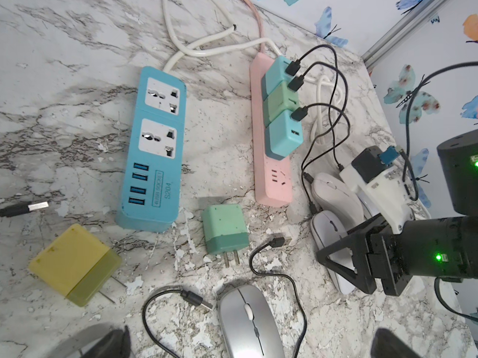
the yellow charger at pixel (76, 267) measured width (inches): 1.8
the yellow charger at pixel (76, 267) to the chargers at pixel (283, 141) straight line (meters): 0.231
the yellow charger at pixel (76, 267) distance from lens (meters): 0.180
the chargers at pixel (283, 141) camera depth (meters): 0.294
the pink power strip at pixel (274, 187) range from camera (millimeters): 311
